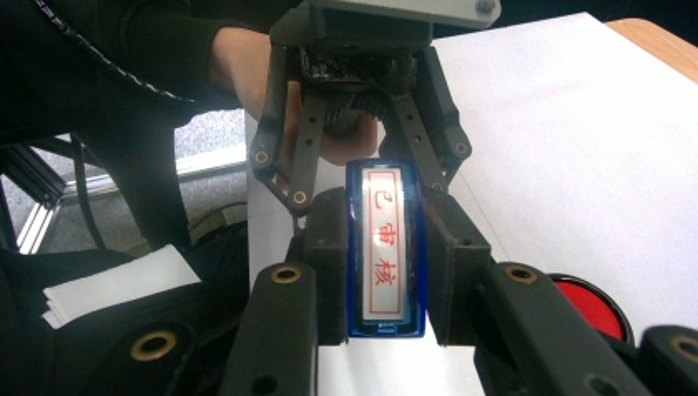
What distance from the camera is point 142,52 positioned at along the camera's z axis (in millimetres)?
267

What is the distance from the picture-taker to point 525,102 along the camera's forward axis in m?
0.398

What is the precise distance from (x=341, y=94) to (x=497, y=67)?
14.15 inches

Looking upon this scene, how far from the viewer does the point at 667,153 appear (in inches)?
13.22

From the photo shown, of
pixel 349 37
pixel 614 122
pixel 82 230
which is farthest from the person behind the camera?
pixel 82 230

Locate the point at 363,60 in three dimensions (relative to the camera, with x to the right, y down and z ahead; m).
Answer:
(0.006, -0.058, 0.152)

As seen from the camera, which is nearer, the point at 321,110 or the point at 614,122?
the point at 321,110

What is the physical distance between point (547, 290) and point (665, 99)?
459mm

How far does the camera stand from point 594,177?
0.325m

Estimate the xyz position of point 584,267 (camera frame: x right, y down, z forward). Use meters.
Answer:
(0.177, 0.052, 0.270)

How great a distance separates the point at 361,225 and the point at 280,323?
0.137 feet

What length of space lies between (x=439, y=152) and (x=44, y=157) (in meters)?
1.831

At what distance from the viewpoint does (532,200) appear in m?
0.313

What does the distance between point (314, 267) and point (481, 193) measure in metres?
0.276

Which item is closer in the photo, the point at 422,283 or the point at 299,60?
the point at 422,283

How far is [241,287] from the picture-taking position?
0.353 meters

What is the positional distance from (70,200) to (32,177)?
0.143 metres

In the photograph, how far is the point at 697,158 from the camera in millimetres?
330

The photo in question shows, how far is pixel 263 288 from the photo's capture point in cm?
6.5

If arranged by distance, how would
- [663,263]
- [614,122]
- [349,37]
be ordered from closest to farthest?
1. [349,37]
2. [663,263]
3. [614,122]

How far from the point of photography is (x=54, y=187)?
54.31 inches

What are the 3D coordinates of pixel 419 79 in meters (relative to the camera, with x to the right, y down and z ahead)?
(0.033, -0.055, 0.166)

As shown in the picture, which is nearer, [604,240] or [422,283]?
[422,283]
